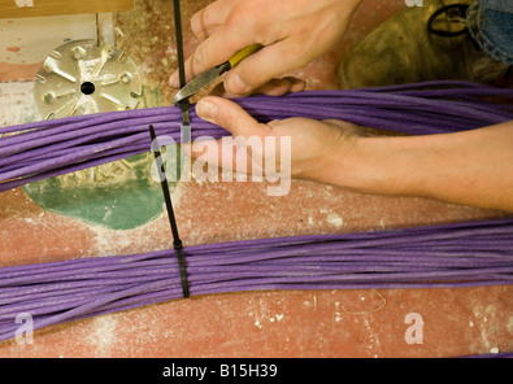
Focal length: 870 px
For this image, determine the depth of the black cable tie located at (170, 213).
927 mm
is the spot at (424, 47) further away than 2000 mm from cam
(Y/N)
N
In this picture, how far from the camera is the yellow handled tool?
871 mm
What depth does the camera see the circular metal plate located at (86, 81) at?
980 mm
The spot at (1, 81) is how far from the camera?
1029 mm
Let me know the depth of the spot at (65, 182).
996 mm
